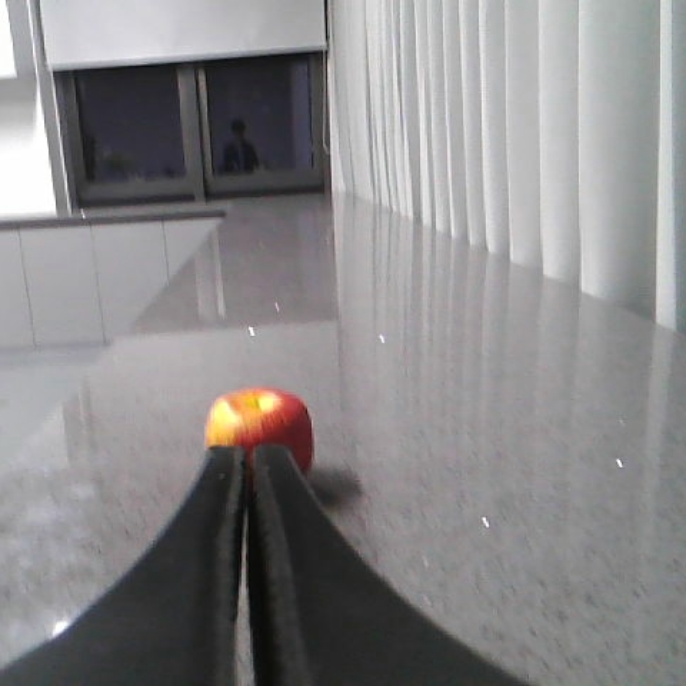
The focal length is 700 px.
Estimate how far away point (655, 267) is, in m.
0.920
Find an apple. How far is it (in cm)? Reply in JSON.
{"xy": [262, 422], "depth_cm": 43.8}
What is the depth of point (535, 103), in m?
1.199
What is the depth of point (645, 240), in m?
0.927
